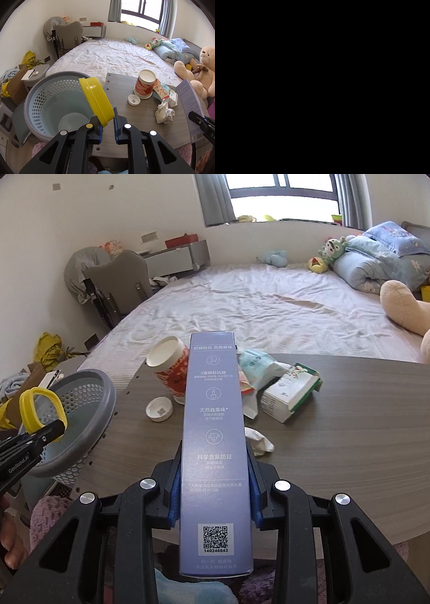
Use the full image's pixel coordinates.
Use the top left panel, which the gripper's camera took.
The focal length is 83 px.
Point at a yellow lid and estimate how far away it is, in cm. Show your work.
Pixel: (96, 99)
Endpoints: (87, 78), (108, 121)
Apparent span = sqrt((108 - 87)^2 + (121 - 78)^2) = 48 px
True span ≈ 5.2 cm
Distance = focal length * true span / apparent span = 83 * 5.2 / 48 = 9.0 cm
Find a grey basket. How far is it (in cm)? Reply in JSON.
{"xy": [40, 85], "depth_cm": 23.7}
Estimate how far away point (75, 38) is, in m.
1.010
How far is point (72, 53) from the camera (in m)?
0.733
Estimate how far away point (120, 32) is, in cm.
139.5
